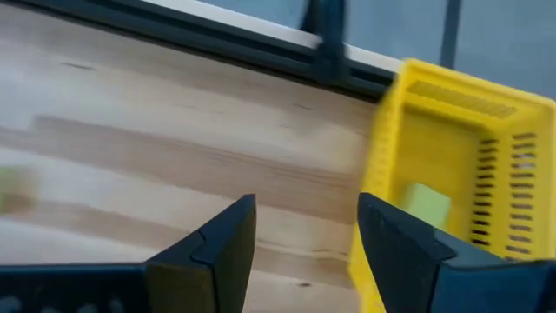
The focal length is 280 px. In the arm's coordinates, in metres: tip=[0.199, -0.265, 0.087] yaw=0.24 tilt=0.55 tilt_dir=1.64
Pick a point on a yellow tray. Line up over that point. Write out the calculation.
Yellow tray: pixel (462, 139)
Spot straight below the gripper: (283, 206)
Gap right in the picture: about 0.146 m
Gap up in the picture: about 0.054 m
Picture right, in the arm's axes = (cos(yaw), sin(yaw)) = (cos(0.24), sin(0.24)) = (0.971, 0.238)
Picture up, in the arm's axes = (-sin(yaw), cos(yaw)) = (-0.238, 0.971)
Move = gap right * picture right + gap up * picture up = 0.146 * (0.971, 0.238) + 0.054 * (-0.238, 0.971) = (0.129, 0.087) m
New position = tip + move = (0.199, -0.265) + (0.129, 0.087) = (0.328, -0.178) m
Distance to move = sqrt(0.129^2 + 0.087^2) = 0.156 m
Lined up already (within 0.02 m)? 0.156 >= 0.02, so no
